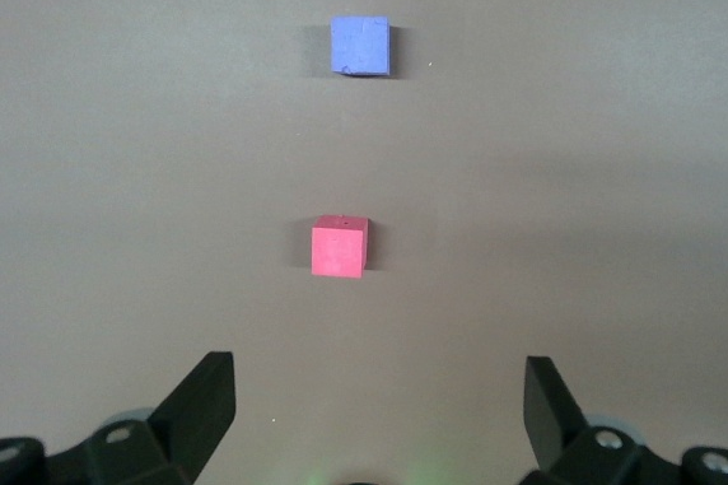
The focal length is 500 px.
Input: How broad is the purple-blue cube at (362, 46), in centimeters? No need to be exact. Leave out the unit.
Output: 7
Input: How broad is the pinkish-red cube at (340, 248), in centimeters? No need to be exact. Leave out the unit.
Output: 7
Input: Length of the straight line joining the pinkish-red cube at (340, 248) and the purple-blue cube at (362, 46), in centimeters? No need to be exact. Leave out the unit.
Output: 23
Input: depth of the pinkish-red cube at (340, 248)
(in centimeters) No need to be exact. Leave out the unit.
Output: 58
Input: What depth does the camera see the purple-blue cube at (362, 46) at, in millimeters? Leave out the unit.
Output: 535
